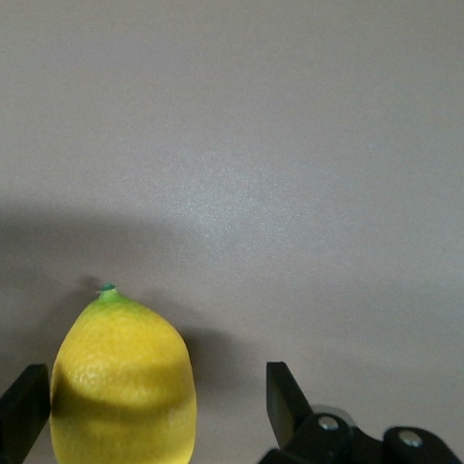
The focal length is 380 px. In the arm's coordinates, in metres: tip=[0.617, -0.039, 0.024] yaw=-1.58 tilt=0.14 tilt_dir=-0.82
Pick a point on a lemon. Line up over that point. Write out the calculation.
Lemon: pixel (124, 393)
Where the gripper would land: (158, 369)
Offset right in the image ≈ -0.013 m
Offset up in the image ≈ 0.003 m
Image right, in the arm's axes = (cos(yaw), sin(yaw)) = (cos(-1.58), sin(-1.58)) = (-0.009, -1.000)
Image up, in the arm's axes = (-sin(yaw), cos(yaw)) = (1.000, -0.009)
Move = offset right × image right + offset up × image up = -0.013 × (-0.009, -1.000) + 0.003 × (1.000, -0.009) = (0.003, 0.013) m
Target = tip + move = (0.617, -0.039) + (0.003, 0.013) = (0.620, -0.026) m
Length of the move = √(0.003² + 0.013²) = 0.013 m
Lined up already (within 0.02 m)? 0.013 < 0.02, so yes
